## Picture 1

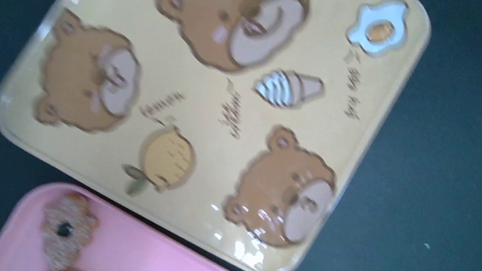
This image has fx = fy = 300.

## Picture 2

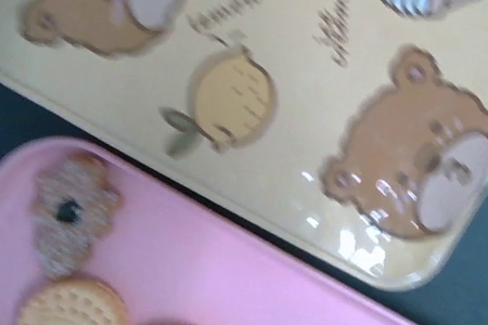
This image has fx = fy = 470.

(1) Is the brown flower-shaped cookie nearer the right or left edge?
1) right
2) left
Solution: 2
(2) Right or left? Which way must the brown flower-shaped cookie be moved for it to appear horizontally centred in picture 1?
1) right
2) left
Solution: 1
